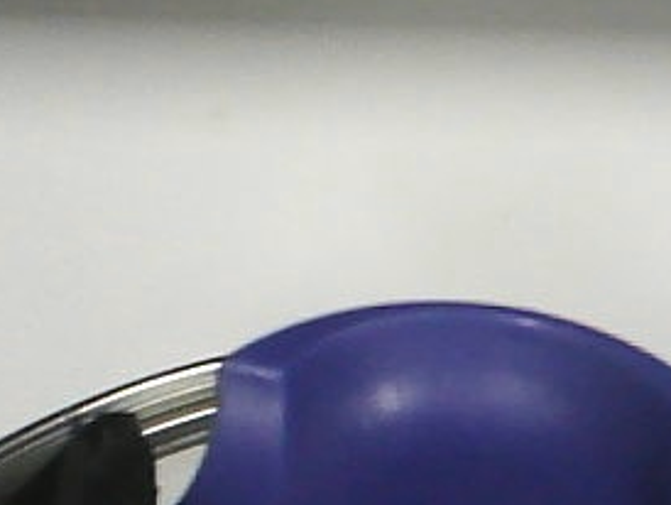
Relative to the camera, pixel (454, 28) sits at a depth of 395 millimeters.
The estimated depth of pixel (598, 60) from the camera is 405 millimeters.
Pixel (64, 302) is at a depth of 423 millimeters.
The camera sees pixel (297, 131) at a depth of 405 millimeters.
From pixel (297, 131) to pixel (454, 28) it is 63 millimeters.
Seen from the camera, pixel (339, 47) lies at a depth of 394 millimeters.
